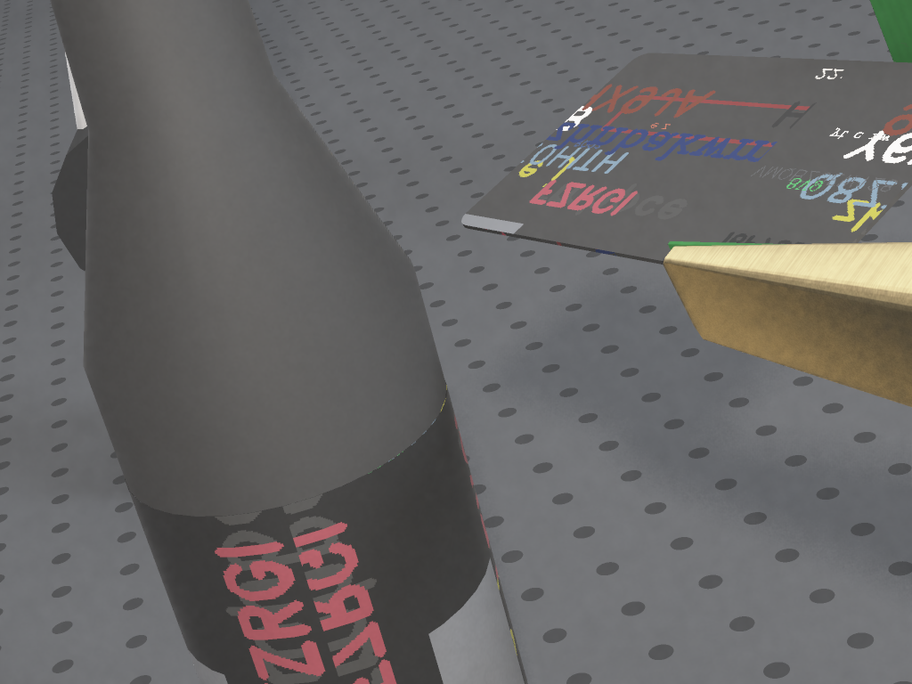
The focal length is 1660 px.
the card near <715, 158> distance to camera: 11.0 inches
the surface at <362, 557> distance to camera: 11.0 inches
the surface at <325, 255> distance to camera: 10.6 inches
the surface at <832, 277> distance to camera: 8.6 inches
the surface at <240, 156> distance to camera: 10.4 inches
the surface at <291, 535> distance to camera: 10.8 inches
